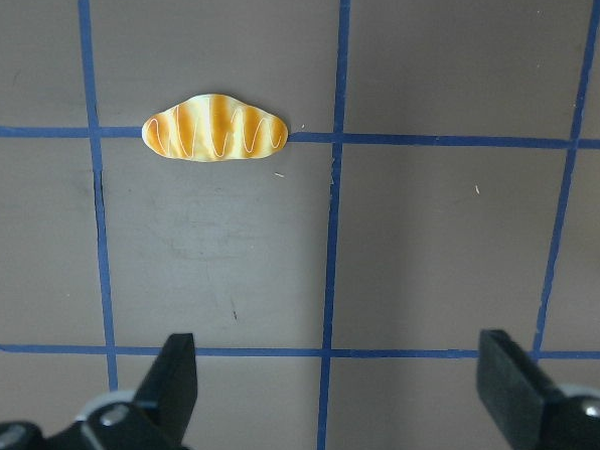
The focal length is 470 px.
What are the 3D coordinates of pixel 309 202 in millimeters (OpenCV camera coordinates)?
(10, -23, 493)

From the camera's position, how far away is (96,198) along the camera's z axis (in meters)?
0.488

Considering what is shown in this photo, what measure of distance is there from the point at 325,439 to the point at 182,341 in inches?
19.59

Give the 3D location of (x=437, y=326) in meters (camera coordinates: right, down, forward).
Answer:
(0.156, 0.116, 0.534)

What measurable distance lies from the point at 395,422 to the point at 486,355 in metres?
0.477

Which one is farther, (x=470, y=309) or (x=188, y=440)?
(x=188, y=440)

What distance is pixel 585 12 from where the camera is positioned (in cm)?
45.0

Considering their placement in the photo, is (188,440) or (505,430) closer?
(505,430)

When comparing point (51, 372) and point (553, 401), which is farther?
point (51, 372)

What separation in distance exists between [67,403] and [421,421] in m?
0.419

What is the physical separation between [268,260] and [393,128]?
19.0 cm

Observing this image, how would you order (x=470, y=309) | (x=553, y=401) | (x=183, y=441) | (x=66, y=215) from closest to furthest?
(x=553, y=401)
(x=66, y=215)
(x=470, y=309)
(x=183, y=441)

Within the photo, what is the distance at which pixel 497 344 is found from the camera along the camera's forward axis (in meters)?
0.131

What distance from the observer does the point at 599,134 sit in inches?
18.90

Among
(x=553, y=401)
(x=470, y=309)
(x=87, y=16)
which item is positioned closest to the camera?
(x=553, y=401)

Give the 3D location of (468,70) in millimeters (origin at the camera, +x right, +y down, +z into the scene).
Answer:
(166, -151, 462)

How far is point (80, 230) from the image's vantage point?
0.496m

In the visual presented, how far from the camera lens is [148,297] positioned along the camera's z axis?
517 millimetres

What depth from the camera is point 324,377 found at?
54.8 cm

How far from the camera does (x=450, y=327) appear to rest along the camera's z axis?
53.5 cm

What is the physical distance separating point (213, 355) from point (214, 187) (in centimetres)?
19.5

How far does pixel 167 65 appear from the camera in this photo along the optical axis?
17.90 inches

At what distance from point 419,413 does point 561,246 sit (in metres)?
0.253
